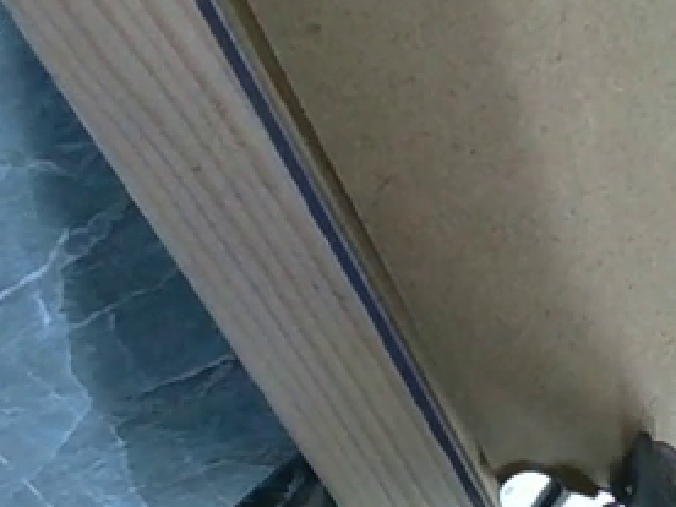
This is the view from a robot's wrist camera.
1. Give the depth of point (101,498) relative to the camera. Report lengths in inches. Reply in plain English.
In this image, the depth of point (101,498) is roughly 6.0 inches.
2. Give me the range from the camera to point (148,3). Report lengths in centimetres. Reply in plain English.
Point (148,3) has a depth from the camera of 10.9 centimetres.
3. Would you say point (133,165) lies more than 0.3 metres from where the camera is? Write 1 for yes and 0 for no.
0
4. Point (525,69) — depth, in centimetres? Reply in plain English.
Along the camera's viewing axis, point (525,69) is 12.4 centimetres out.
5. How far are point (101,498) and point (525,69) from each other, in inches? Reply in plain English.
Point (101,498) and point (525,69) sit about 3.3 inches from each other.
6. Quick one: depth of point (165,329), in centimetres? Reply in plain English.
From the viewpoint of this photo, point (165,329) is 13.9 centimetres away.
